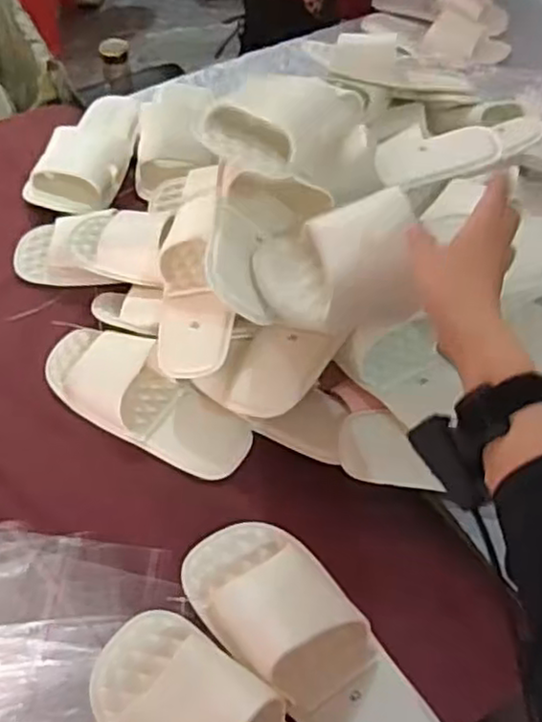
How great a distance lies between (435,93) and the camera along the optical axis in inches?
37.29

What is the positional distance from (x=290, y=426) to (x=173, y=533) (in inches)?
6.07

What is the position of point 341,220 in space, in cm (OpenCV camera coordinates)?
(5.7, -11.6, 60.3)

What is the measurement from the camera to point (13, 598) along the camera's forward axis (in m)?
0.547

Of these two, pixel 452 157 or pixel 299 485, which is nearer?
pixel 299 485

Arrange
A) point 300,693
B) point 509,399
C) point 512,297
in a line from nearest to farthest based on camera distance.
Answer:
point 509,399 → point 300,693 → point 512,297

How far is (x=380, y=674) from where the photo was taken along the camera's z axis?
0.529 meters

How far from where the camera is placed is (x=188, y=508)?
0.641m

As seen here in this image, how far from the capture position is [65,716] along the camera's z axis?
0.490 metres

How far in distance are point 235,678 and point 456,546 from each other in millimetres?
224

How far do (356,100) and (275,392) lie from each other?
41.8 cm

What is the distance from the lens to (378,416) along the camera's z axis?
25.52 inches

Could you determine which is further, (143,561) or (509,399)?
(143,561)

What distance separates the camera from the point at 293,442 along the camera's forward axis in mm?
655

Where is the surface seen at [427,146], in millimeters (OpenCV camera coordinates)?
(170, -234, 809)

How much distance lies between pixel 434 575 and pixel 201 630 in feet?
0.673

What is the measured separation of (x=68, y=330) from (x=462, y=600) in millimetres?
479

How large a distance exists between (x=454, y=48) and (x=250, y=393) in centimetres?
69.3

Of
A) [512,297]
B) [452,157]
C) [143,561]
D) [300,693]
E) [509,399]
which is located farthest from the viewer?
[452,157]

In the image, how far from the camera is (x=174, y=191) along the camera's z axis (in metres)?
0.817

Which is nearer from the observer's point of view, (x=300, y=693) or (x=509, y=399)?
(x=509, y=399)

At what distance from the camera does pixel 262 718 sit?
49.1 cm

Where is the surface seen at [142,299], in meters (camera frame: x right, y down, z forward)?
(-0.137, -0.063, 0.713)
